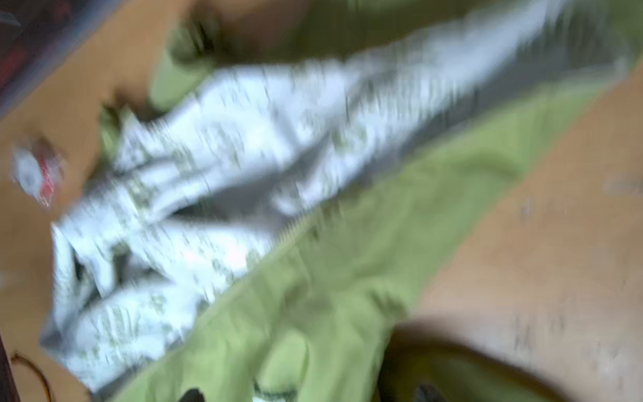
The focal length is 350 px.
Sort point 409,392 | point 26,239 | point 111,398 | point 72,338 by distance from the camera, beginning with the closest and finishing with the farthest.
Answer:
point 409,392 < point 72,338 < point 111,398 < point 26,239

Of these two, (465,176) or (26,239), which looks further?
(26,239)

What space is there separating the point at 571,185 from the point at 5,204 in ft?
2.492

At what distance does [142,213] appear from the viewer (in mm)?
320

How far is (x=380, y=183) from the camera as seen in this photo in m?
0.225

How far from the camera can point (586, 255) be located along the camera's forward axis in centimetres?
24.7

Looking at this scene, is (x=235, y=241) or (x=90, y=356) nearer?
(x=235, y=241)

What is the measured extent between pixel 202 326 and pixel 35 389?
1.640ft

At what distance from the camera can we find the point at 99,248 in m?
0.350

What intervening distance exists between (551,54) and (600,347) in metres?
0.193

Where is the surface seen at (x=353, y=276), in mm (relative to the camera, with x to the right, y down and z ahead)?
(20, 46, 225)

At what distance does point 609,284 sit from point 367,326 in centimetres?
16.7

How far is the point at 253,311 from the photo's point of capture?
0.288 metres

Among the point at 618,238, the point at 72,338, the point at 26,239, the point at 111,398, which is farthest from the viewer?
the point at 26,239

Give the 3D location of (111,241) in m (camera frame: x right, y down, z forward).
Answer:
(-0.211, 0.038, 0.342)

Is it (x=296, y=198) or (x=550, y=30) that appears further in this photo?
(x=296, y=198)

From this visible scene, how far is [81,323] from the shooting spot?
388mm

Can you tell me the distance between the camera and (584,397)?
10.16 inches

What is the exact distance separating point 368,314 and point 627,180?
0.184 m

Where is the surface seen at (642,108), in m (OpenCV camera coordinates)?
(0.197, -0.053, 0.226)

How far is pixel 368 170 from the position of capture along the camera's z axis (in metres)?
0.243

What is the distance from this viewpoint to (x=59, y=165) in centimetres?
47.9

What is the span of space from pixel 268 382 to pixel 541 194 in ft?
0.783
